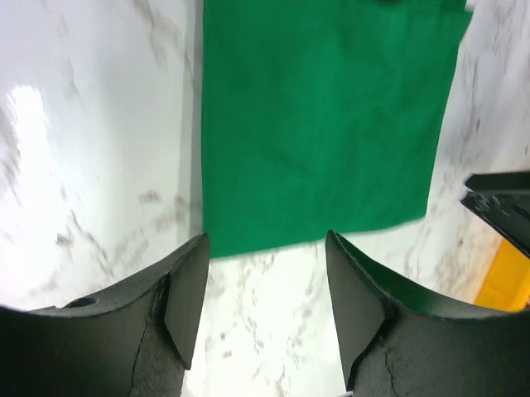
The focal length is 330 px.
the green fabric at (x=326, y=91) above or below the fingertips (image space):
Above
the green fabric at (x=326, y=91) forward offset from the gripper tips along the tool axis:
5.6 inches
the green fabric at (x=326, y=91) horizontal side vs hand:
Right
